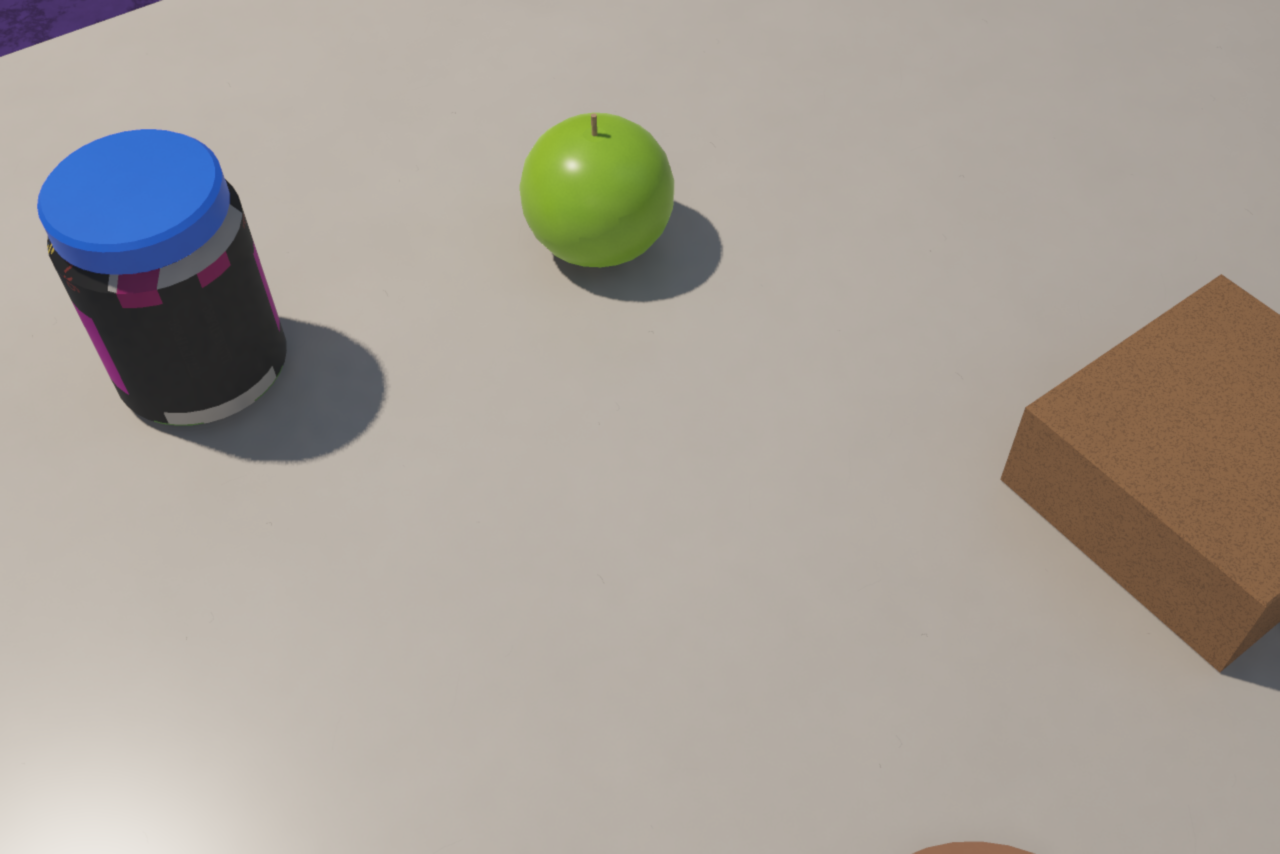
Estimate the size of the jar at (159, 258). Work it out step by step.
Physical size ≈ 11.6 cm
Opposite edges: (100, 138), (236, 412)
Size in pixels = √((236 − 100)² + (412 − 138)²) = 306 px
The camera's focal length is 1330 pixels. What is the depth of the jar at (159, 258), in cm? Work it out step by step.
Distance = focal length × physical size / size in pixels = 1330 × 11.6 / 306 = 50.4 cm
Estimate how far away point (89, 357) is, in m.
0.57
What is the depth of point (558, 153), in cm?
55.7
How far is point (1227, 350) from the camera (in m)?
0.50
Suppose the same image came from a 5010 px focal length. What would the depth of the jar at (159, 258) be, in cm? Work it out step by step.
Distance = focal length × physical size / size in pixels = 5010 × 11.6 / 306 = 189.9 cm
